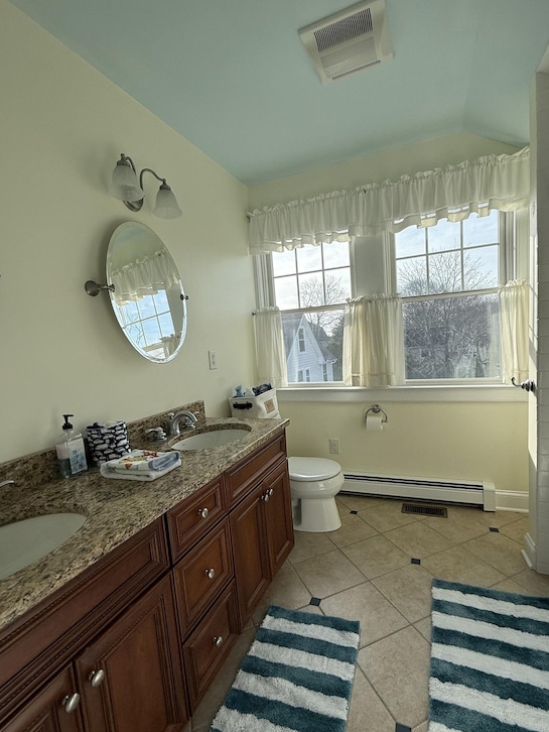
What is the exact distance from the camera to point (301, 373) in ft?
9.29

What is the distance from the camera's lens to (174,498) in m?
1.02

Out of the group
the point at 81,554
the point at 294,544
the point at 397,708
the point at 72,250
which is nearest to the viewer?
the point at 81,554

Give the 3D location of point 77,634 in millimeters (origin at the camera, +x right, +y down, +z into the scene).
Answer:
(-435, 595, 753)

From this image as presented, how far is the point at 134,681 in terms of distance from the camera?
0.88 metres

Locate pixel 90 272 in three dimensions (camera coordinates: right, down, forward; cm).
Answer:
(-78, -39, 152)

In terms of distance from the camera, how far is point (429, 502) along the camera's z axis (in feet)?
7.97

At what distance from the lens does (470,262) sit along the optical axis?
7.60ft

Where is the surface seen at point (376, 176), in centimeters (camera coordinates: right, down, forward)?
(72, -132, 245)

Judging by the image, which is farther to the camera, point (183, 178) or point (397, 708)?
point (183, 178)

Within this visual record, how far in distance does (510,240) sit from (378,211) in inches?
34.2

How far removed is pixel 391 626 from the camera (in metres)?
1.42

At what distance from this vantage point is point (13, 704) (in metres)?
0.63

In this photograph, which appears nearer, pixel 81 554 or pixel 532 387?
pixel 81 554

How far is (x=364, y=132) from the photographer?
2.21 meters

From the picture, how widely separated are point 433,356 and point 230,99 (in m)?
1.98

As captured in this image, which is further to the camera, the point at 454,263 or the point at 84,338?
the point at 454,263

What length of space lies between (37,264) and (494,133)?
257cm

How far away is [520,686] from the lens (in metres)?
1.13

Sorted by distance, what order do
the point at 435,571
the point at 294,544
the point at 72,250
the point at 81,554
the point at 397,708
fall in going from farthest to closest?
1. the point at 294,544
2. the point at 435,571
3. the point at 72,250
4. the point at 397,708
5. the point at 81,554

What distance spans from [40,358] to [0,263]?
1.09 feet

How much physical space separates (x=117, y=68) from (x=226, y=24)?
530mm

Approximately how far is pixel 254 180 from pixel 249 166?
0.20 m
